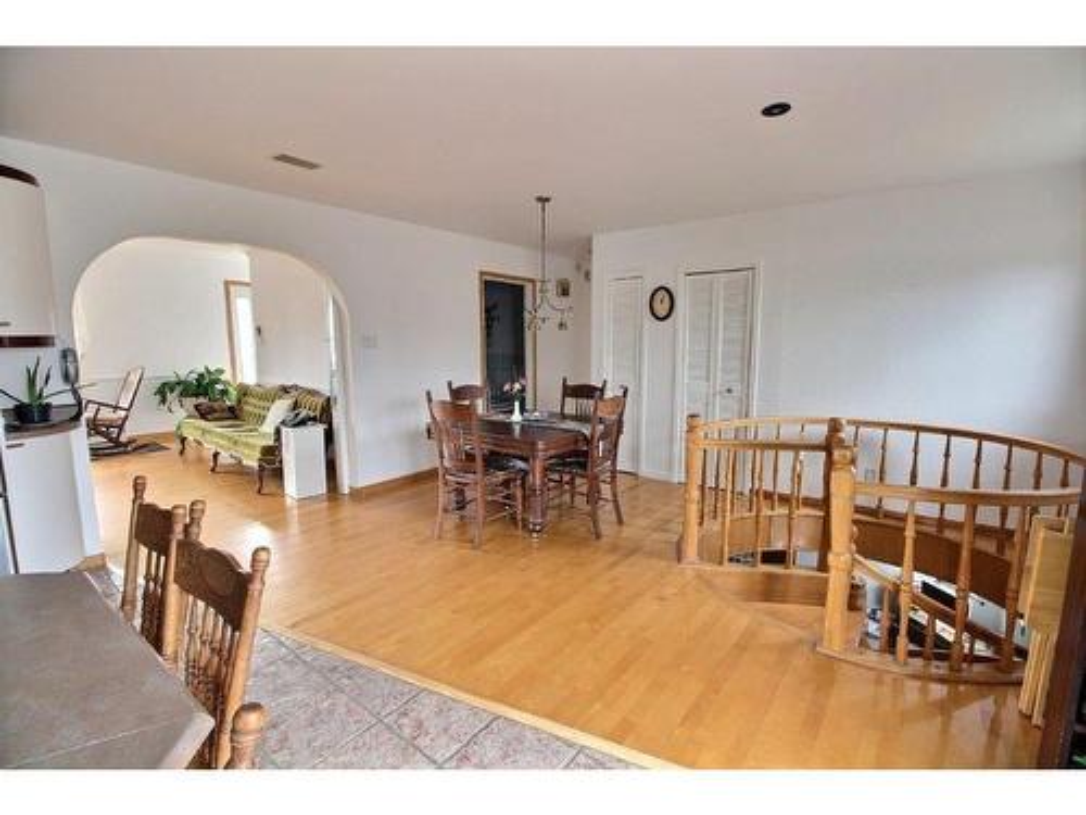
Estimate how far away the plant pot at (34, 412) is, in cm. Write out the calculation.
Opposite edges: (13, 412), (51, 412)
True size ≈ 18.9 cm
Size in the image = 51 − 13 = 38 px
Focal length ≈ 540 px
Distance from the camera = focal length × true size / size in the image = 540 × 18.9 / 38 = 268.6 cm
